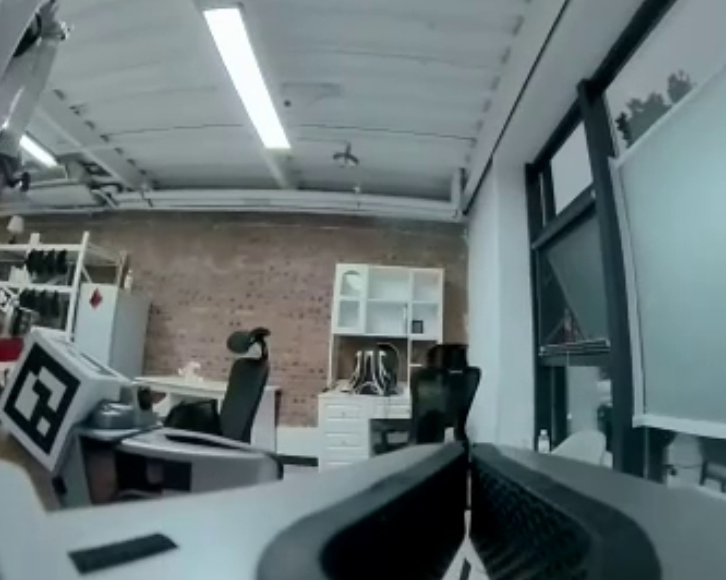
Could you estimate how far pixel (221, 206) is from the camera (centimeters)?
343.6 centimeters.
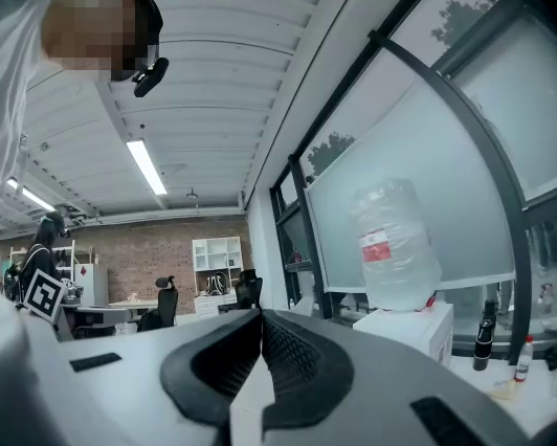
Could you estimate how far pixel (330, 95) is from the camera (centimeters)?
133.8 centimeters.
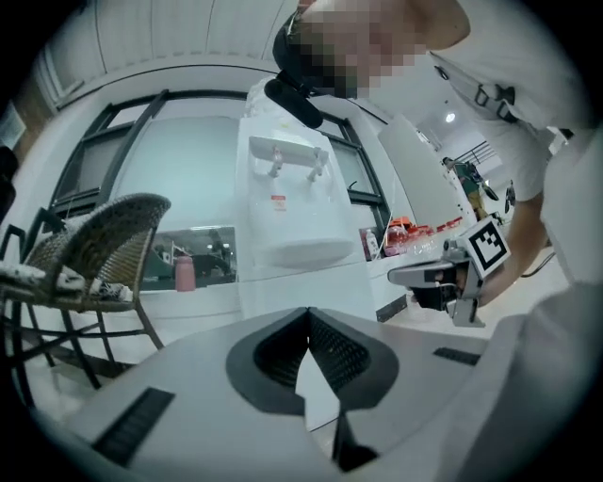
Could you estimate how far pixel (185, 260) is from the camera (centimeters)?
45.2 centimeters.
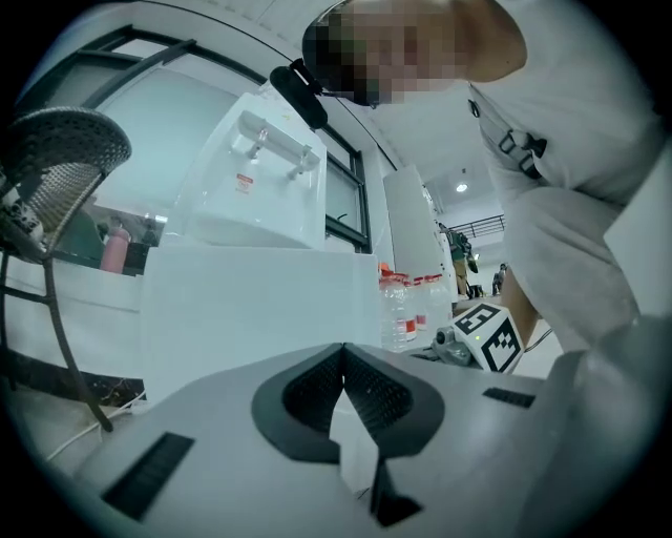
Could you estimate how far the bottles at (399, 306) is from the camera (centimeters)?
72.8 centimeters.
